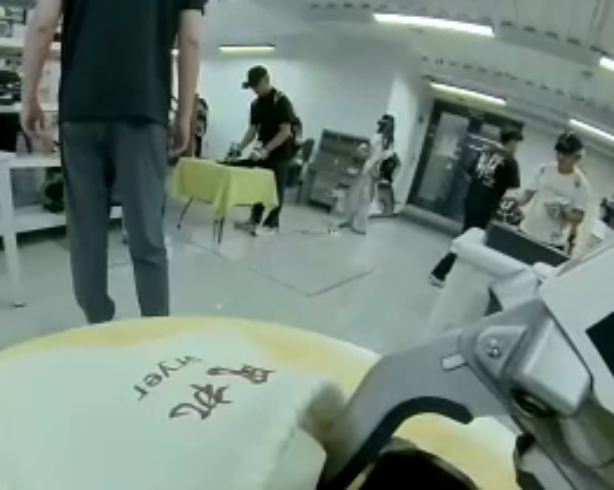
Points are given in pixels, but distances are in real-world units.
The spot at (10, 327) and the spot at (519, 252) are 2.05 metres apart.
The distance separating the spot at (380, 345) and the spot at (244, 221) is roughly 2.54 metres.
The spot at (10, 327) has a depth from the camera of 1.28 metres.
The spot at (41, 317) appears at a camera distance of 1.43 metres.
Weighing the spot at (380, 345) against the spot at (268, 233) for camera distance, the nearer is the spot at (380, 345).
